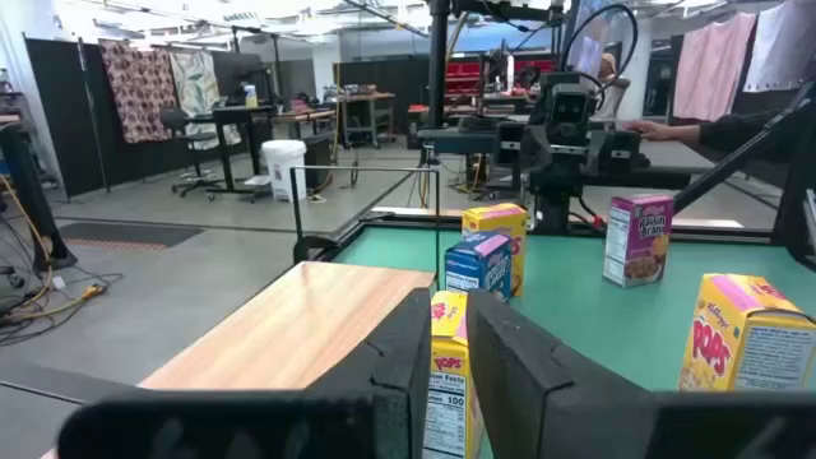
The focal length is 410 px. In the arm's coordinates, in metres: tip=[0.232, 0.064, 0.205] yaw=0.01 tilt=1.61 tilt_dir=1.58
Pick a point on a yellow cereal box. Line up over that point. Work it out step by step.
Yellow cereal box: at (752, 335)
Where the gripper would land: below the image
Error right in the image: about 0.212 m
Error up in the image: about 0.140 m
Image right, in the arm's axes = (cos(yaw), sin(yaw)) = (cos(0.01), sin(0.01)) = (1.000, 0.010)
Image up, in the arm's axes = (-sin(yaw), cos(yaw)) = (-0.010, 1.000)
Move = error right * image right + error up * image up = 0.212 * (1.000, 0.010) + 0.140 * (-0.010, 1.000) = (0.211, 0.142) m
Target = tip + move = (0.232, 0.064) + (0.211, 0.142) = (0.443, 0.206) m
Distance to move = sqrt(0.211^2 + 0.142^2) = 0.254 m
Lined up before moving (within 0.02 m)? 0.254 >= 0.02, so no
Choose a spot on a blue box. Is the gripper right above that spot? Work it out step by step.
Blue box: at (477, 259)
Where the gripper would land: below the image
Error right in the image: about 0.048 m
Error up in the image: about 0.260 m
Image right, in the arm's axes = (cos(yaw), sin(yaw)) = (cos(0.01), sin(0.01)) = (1.000, 0.010)
Image up, in the arm's axes = (-sin(yaw), cos(yaw)) = (-0.010, 1.000)
Move = error right * image right + error up * image up = 0.048 * (1.000, 0.010) + 0.260 * (-0.010, 1.000) = (0.045, 0.260) m
Target = tip + move = (0.232, 0.064) + (0.045, 0.260) = (0.277, 0.324) m
Distance to move = sqrt(0.045^2 + 0.260^2) = 0.264 m
Lined up (within 0.02 m)? 0.264 >= 0.02, so no
